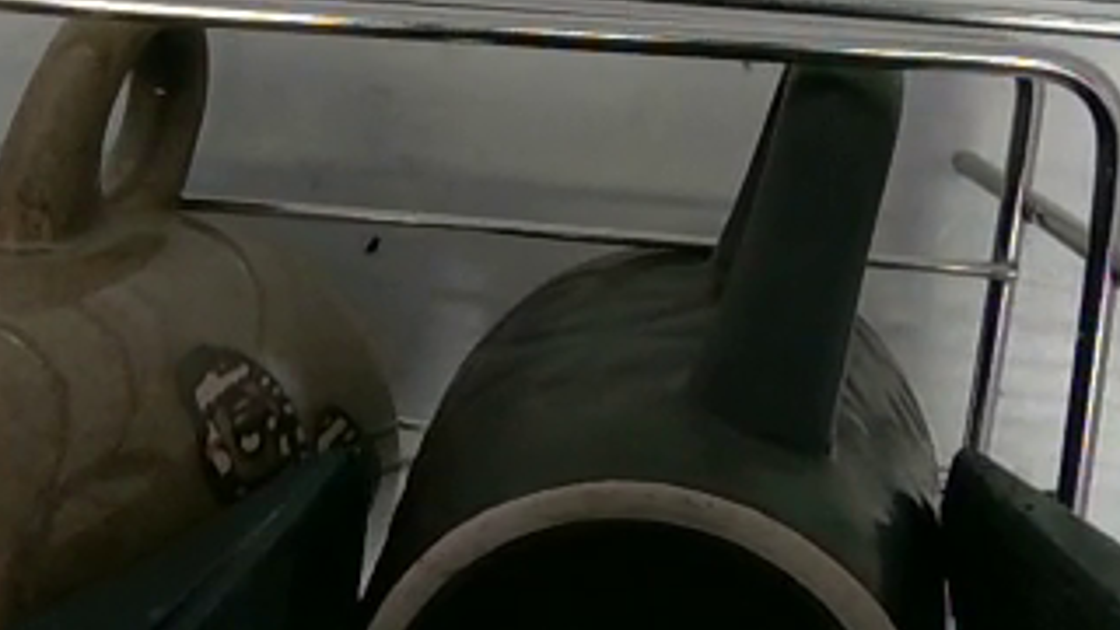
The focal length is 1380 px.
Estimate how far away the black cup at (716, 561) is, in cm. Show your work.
Actual span ≈ 5.0 cm
Edges: (379, 561), (936, 561)
Span in pixels = 936 − 379 = 557 px
Depth = focal length × actual span / span in pixels = 1380 × 5.0 / 557 = 12.4 cm
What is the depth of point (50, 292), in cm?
13.4
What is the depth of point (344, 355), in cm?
17.7
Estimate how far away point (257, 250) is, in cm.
17.1
